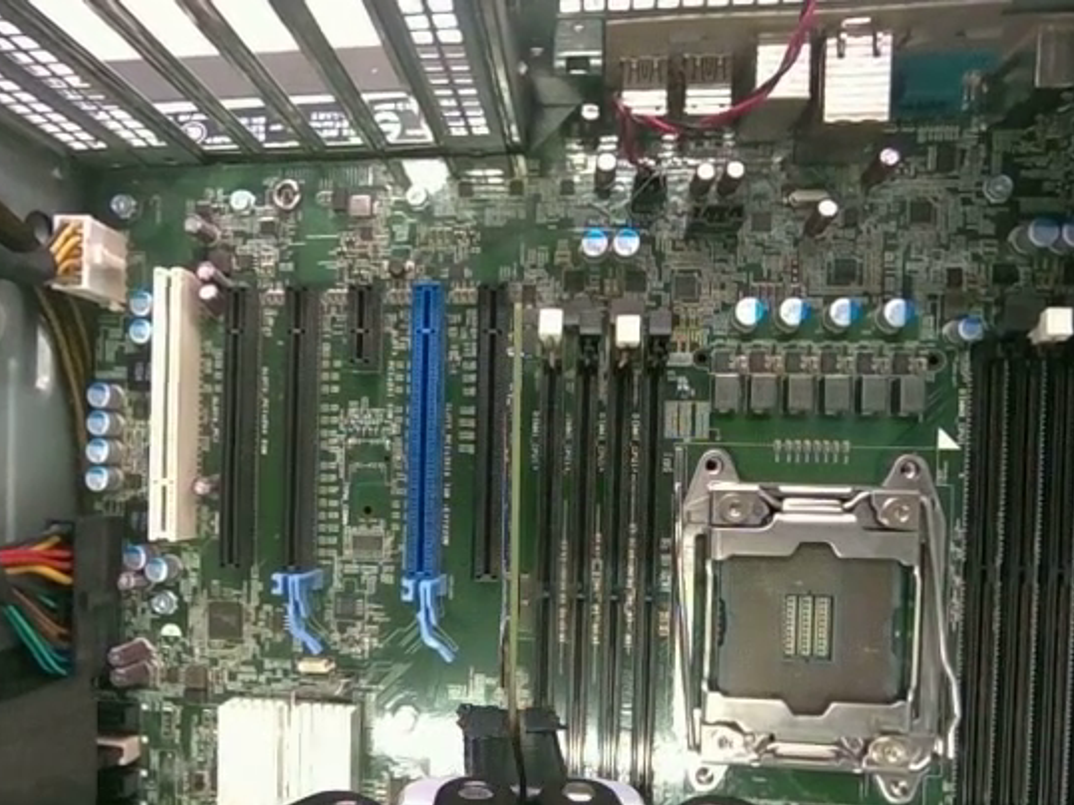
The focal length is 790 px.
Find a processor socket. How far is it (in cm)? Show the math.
Pixel: (809, 582)
Edges: (817, 487), (817, 768)
Span in pixels = 768 − 487 = 281 px
Actual span ≈ 8.3 cm
Distance = focal length × actual span / span in pixels = 790 × 8.3 / 281 = 23.3 cm
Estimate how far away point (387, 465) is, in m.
0.251
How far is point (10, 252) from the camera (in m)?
0.209
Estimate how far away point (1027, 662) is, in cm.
22.4
